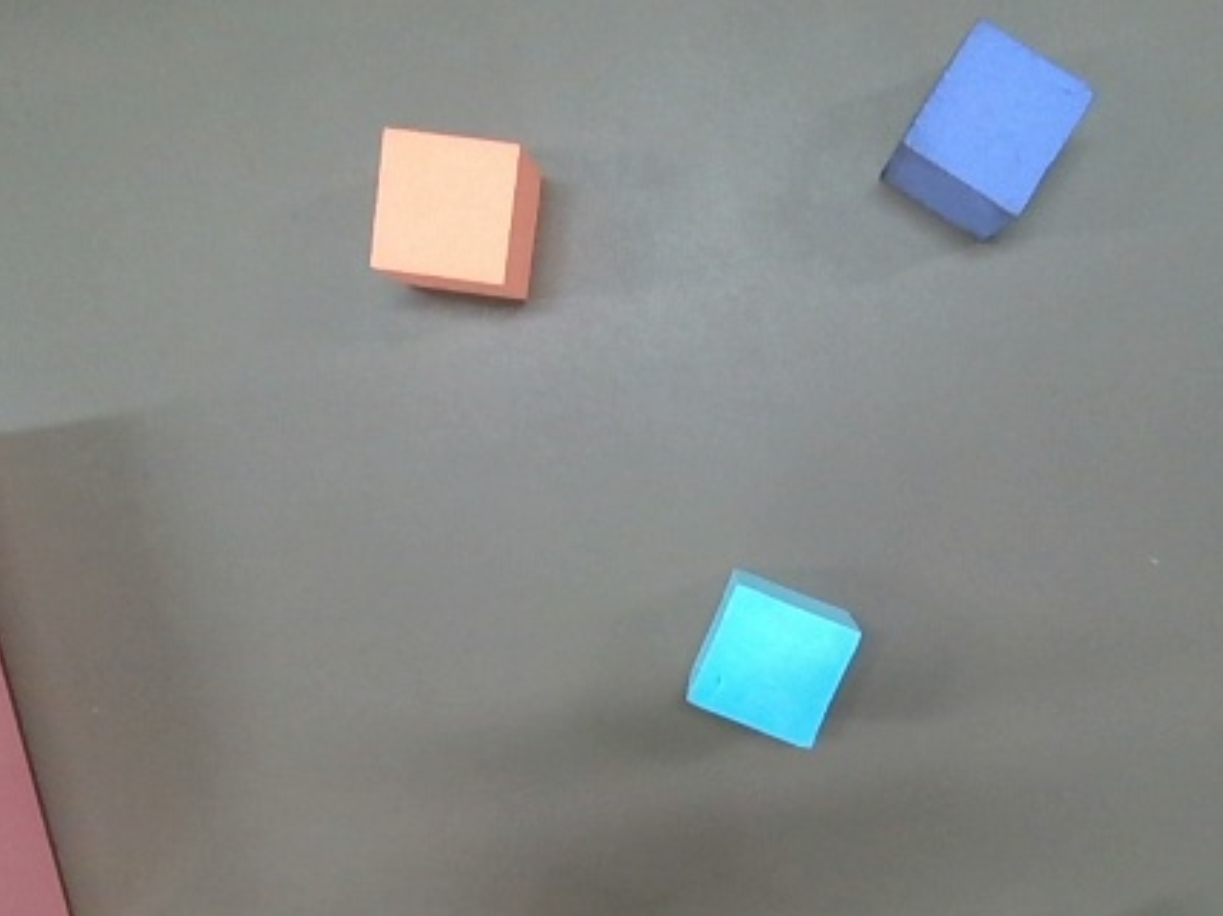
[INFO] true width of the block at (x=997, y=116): 5.7 cm
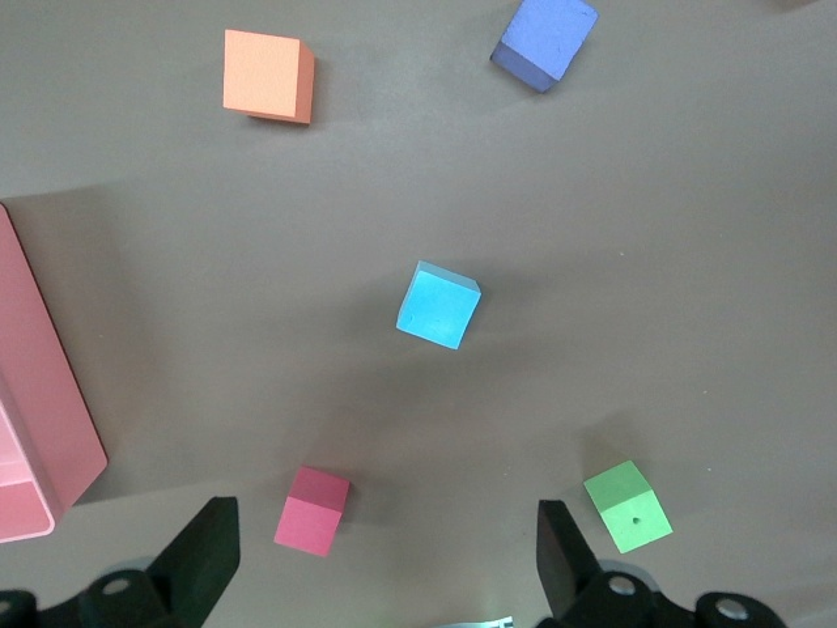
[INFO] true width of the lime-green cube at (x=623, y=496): 5.9 cm
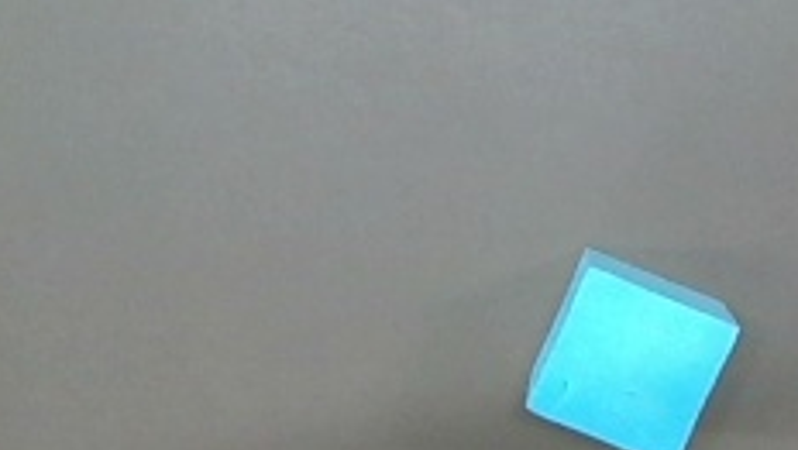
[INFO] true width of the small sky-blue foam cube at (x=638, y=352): 6.2 cm
